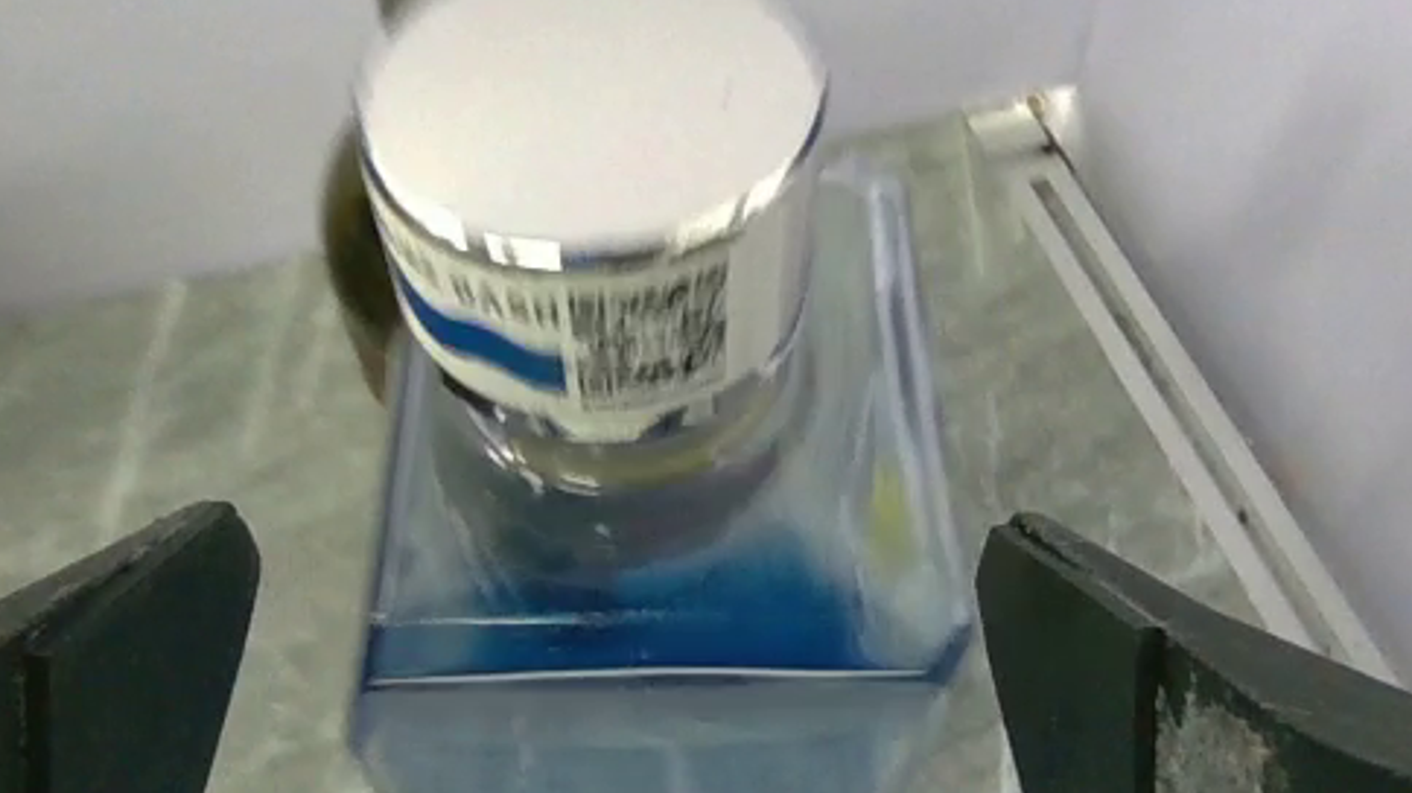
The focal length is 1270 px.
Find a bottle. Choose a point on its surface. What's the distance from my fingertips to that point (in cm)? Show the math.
Where the fingertips would meet: at (615, 544), depth ≈ 14.9 cm
Bottle: at (672, 622), depth ≈ 10.4 cm
Forward = object depth - fingertip depth = 10.4 - 14.9 = -4.5 cm
Right of the fingertips ≈ 0.6 cm
Down from the fingertips ≈ 0.1 cm
Total distance = sqrt(forward^2 + right^2 + down^2) = sqrt((-4.5)^2 + 0.6^2 + 0.1^2) = 4.5 cm
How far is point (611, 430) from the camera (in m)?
0.10
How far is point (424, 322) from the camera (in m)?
0.09
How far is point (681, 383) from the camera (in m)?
0.09
